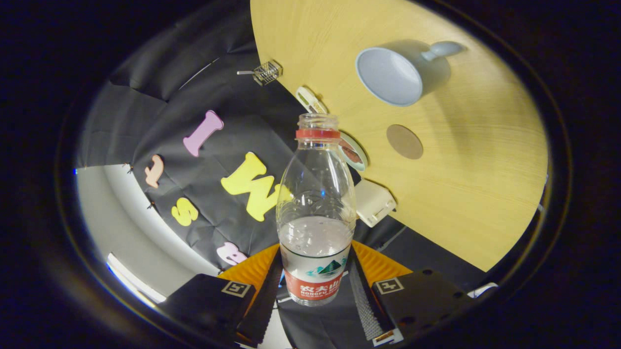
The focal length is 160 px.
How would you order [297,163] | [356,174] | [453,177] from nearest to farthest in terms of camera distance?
[297,163]
[453,177]
[356,174]

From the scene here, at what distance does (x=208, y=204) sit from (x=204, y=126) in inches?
21.17

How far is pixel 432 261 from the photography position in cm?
63.2

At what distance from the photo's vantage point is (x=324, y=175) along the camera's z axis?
99 mm

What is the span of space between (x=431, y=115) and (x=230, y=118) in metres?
0.880

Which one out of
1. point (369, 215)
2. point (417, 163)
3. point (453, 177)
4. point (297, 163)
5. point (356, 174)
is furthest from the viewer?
point (356, 174)

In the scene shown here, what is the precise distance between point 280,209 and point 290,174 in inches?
1.15

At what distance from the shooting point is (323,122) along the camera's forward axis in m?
0.099

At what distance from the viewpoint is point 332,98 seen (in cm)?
41.5

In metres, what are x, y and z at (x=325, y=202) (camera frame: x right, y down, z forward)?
(0.009, 0.019, 0.098)

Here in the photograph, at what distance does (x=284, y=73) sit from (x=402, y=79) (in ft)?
1.764

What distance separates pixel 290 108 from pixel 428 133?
0.692 m

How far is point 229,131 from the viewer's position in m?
0.771

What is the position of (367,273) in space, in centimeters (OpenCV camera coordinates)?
(3.7, 7.4, 8.2)

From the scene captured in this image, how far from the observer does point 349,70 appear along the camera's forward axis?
261mm

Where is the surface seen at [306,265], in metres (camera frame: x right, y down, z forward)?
(-0.003, 0.077, 0.102)

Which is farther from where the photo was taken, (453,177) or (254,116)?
(254,116)

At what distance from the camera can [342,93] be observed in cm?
35.9

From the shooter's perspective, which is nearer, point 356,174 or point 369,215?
point 369,215

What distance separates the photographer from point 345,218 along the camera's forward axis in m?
0.103

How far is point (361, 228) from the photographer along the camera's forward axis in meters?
0.889

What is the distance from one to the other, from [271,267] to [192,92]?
1.151 m
